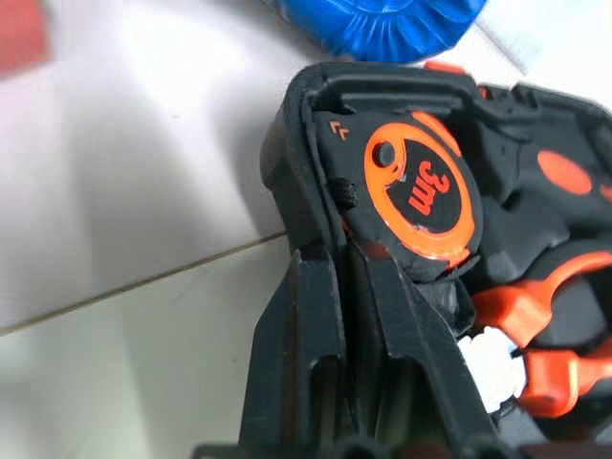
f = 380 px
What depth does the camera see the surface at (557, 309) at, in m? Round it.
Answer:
Around 0.13 m.
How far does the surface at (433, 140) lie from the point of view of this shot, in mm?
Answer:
Around 128 mm.
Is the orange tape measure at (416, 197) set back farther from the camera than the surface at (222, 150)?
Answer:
no
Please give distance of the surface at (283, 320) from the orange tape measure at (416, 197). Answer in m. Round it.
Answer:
Approximately 0.06 m.
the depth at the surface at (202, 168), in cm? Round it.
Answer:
About 15 cm.
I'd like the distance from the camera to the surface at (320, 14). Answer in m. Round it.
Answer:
Maybe 0.17 m.
